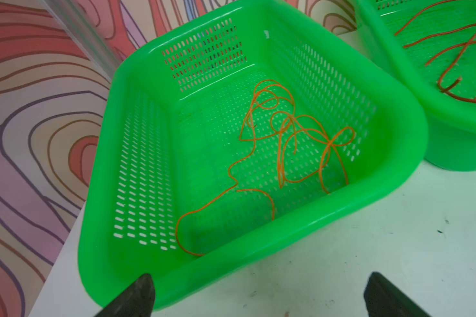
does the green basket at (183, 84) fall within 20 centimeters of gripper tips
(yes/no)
No.

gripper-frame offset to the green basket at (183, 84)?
Left 13.5 centimeters, up 3.2 centimeters and forward 34.4 centimeters.

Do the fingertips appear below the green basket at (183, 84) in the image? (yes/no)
Yes.

